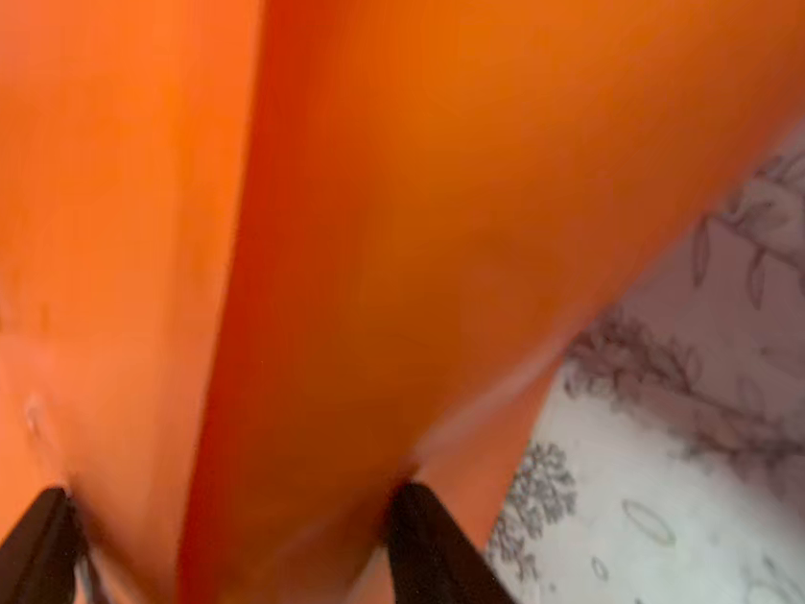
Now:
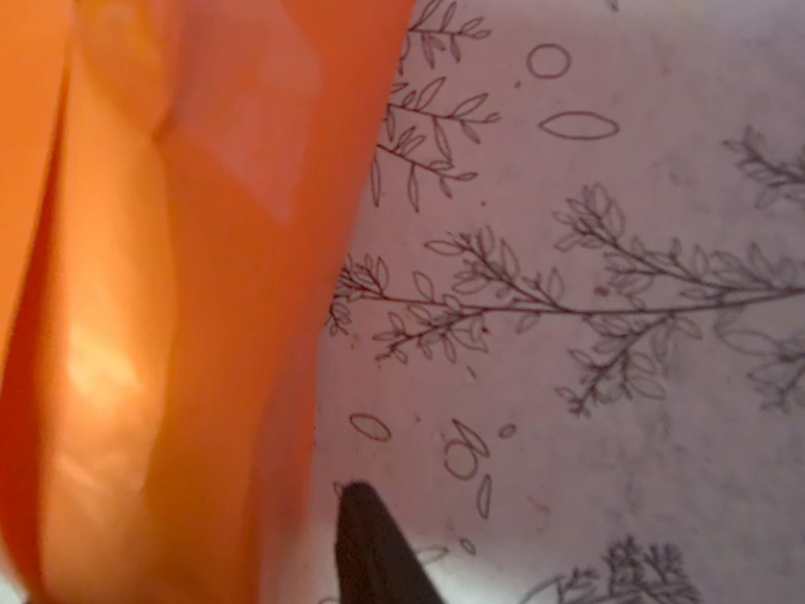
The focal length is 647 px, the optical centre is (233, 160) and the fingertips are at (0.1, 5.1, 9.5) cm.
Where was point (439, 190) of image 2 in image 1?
[798, 291]
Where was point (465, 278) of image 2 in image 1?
out of view
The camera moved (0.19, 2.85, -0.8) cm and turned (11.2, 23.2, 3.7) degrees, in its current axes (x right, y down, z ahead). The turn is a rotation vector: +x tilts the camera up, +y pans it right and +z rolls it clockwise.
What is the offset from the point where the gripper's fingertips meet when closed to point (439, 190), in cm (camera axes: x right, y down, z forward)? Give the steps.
Match in image 1: (798, 291)
Lens distortion: small
Without the rotation = (798, 291) rotated by (-11.2, -23.2, -3.7) degrees = (466, 363)
Disparity in y = 363 - 190 = 173 px
Pixels from centre = 363 - 160 = 203 px
Depth = (focal length * move down - pixels from centre * move ahead) / disparity = (647 * 2.85 - 203 * (-0.8)) / 173 = (1843.95 - (-162.4)) / 173 = 2006.35 / 173 = 11.6 cm
Right of the camera = (x - centre x) * depth / focal length = (439 - 233) * 11.6 / 647 = 3.7 cm
Down from the camera = (y - centre y) * depth / focal length = (190 - 160) * 11.6 / 647 = 0.5 cm
From the fingertips = (right, down, depth) - fingertips = (3.7, 0.5, 11.6) - (0.1, 5.1, 9.5) = (3.6, -4.6, 2.1) cm
Would the fingertips close on that exact spot? no
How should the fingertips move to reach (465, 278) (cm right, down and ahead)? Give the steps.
Match in image 1: out of view, so can't triangulate
Estimated depth: about 11.7 cm
Right of the camera = (x - centre x) * depth / focal length = (465 - 233) * 11.7 / 647 = 4.2 cm
Down from the camera = (y - centre y) * depth / focal length = (278 - 160) * 11.7 / 647 = 2.1 cm
From the fingertips = (right, down, depth) - fingertips = (4.2, 2.1, 11.7) - (0.1, 5.1, 9.5) = (4.1, -3.0, 2.2) cm
Would the fingertips close on that exact spot? no
